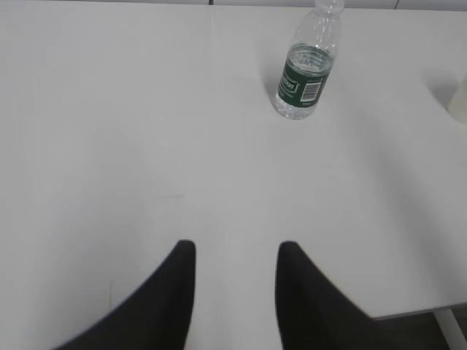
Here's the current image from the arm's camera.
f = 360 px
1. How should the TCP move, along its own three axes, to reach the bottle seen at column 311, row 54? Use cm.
8.7 right, 4.0 up, 34.0 forward
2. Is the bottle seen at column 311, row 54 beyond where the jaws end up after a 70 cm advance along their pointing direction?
no
